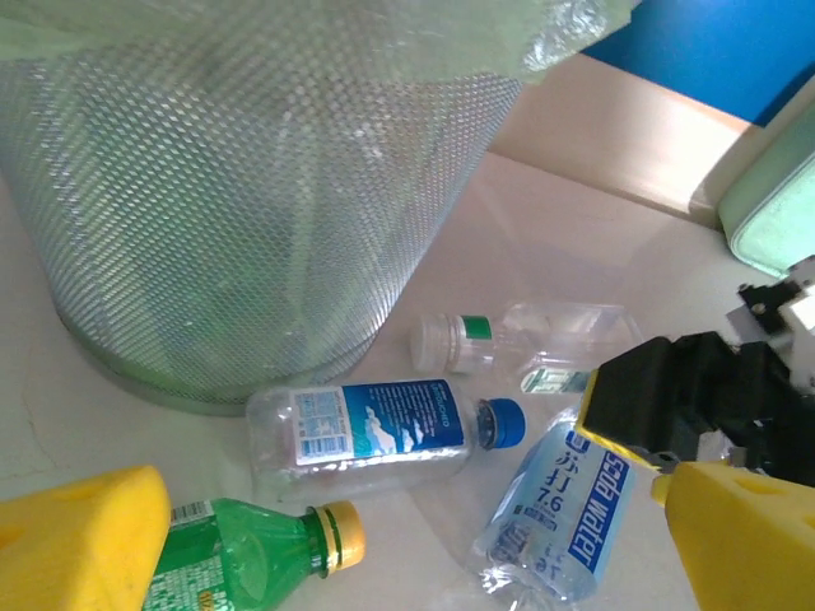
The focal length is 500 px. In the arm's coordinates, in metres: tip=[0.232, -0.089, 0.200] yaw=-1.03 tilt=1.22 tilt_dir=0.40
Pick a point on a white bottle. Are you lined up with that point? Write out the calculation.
White bottle: pixel (333, 442)
Where the gripper would land if lowered vertically: below the image
Error right in the image ≈ 0.007 m
Error up in the image ≈ 0.080 m
Image right, in the arm's axes = (cos(yaw), sin(yaw)) = (cos(-1.03), sin(-1.03)) = (0.515, -0.857)
Image up, in the arm's axes = (-sin(yaw), cos(yaw)) = (0.857, 0.515)
Move = error right × image right + error up × image up = 0.007 × (0.515, -0.857) + 0.080 × (0.857, 0.515) = (0.072, 0.035) m
Target = tip + move = (0.232, -0.089) + (0.072, 0.035) = (0.304, -0.054) m
Distance to move = √(0.072² + 0.035²) = 0.080 m
Lined up (within 0.02 m)? 0.080 ≥ 0.02, so no
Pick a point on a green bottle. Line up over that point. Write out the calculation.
Green bottle: pixel (233, 556)
Where the gripper would land if lowered vertically: below the image
Error right in the image ≈ -0.028 m
Error up in the image ≈ 0.023 m
Image right, in the arm's axes = (cos(yaw), sin(yaw)) = (cos(-1.03), sin(-1.03)) = (0.515, -0.857)
Image up, in the arm's axes = (-sin(yaw), cos(yaw)) = (0.857, 0.515)
Move = error right × image right + error up × image up = -0.028 × (0.515, -0.857) + 0.023 × (0.857, 0.515) = (0.005, 0.036) m
Target = tip + move = (0.232, -0.089) + (0.005, 0.036) = (0.237, -0.053) m
Distance to move = √(0.005² + 0.036²) = 0.036 m
Lined up before moving (within 0.02 m)? 0.036 ≥ 0.02, so no
